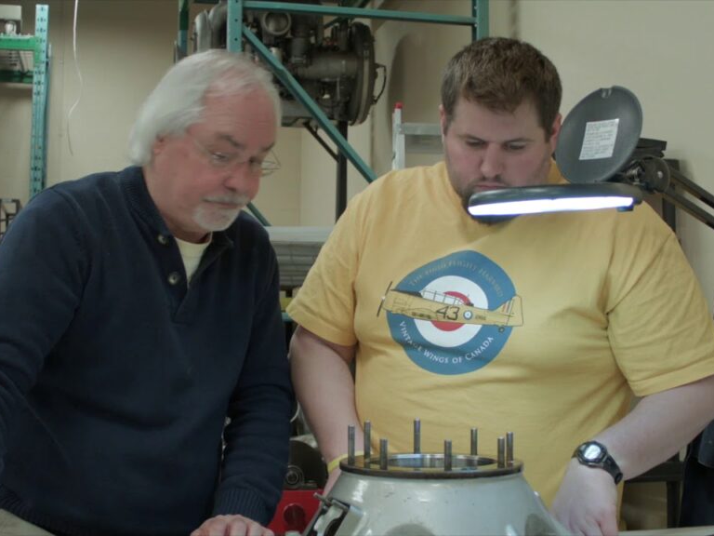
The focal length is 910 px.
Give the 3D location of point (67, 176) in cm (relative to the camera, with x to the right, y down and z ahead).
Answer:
(-192, -61, 603)

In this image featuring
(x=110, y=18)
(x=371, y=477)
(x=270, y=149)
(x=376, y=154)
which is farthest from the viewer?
(x=110, y=18)

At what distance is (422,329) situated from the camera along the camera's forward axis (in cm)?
130

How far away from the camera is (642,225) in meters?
1.28

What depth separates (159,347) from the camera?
1.16 metres

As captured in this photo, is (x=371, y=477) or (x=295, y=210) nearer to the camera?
(x=371, y=477)

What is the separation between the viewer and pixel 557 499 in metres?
1.11

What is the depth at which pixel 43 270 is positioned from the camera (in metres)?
1.08

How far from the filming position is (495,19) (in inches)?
134

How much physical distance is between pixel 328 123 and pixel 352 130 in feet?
6.13

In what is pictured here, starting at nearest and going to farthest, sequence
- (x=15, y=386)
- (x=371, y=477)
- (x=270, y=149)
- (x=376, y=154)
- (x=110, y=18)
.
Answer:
(x=371, y=477) < (x=15, y=386) < (x=270, y=149) < (x=376, y=154) < (x=110, y=18)

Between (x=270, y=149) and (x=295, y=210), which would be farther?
(x=295, y=210)

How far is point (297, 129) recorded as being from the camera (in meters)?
6.38

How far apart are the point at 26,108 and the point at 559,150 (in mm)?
5592

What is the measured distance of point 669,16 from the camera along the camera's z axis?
2272 mm

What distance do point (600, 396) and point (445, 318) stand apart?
240 mm

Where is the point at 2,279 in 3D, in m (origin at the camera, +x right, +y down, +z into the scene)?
(-0.41, 0.01, 1.06)

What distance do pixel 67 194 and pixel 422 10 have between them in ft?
10.5

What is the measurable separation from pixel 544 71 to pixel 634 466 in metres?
0.55

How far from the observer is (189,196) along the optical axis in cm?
117

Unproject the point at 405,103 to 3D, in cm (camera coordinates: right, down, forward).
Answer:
(23, -77, 426)

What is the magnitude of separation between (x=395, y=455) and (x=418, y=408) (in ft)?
1.41

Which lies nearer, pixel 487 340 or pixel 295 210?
pixel 487 340
